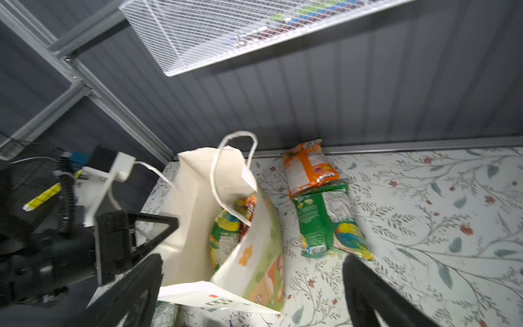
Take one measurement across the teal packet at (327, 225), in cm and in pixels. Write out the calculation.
Actual size: about 11.4 cm
Edge pixels: (300, 231), (355, 221)
Size in the image = sqrt((355 - 300)^2 + (231 - 221)^2) = 56 px
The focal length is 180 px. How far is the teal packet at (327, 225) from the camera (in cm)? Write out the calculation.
Depth = focal length * actual size / size in the image = 180 * 11.4 / 56 = 36.6 cm
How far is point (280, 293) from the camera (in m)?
0.350
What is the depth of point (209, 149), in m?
0.312
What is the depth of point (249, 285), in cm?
24.4
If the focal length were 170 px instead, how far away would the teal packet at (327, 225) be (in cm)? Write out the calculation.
Depth = focal length * actual size / size in the image = 170 * 11.4 / 56 = 34.6 cm
